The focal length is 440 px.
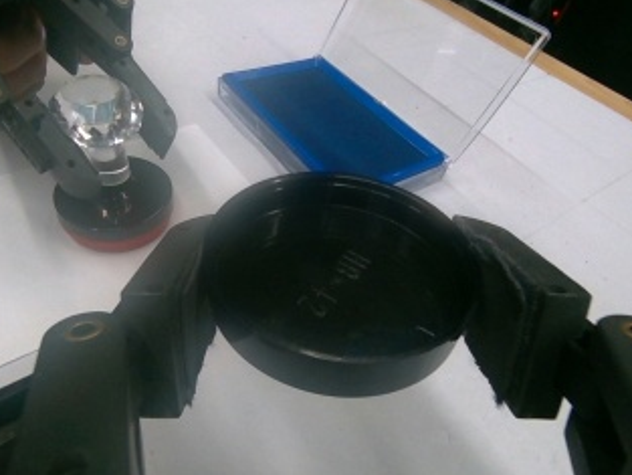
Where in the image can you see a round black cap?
[336, 279]

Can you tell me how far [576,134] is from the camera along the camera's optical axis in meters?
0.356

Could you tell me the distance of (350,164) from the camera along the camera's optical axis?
0.825ft

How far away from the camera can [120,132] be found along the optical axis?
170 millimetres

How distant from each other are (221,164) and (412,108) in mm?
132

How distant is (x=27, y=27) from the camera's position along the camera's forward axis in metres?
0.199

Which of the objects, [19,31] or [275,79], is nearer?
[19,31]

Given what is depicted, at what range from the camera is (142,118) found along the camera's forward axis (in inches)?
7.42

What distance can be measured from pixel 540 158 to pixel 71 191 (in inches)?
11.88

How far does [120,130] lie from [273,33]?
253 mm

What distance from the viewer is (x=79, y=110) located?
0.163m

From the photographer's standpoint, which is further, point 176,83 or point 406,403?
point 176,83

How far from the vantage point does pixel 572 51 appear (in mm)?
1644

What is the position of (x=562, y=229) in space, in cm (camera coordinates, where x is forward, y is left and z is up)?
(27.2, -14.9, 0.5)

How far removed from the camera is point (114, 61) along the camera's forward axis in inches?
7.27

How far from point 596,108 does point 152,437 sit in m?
0.431

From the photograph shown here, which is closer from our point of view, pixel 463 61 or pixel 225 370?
pixel 225 370

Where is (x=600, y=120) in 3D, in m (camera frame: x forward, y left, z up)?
(0.379, -0.241, 0.099)
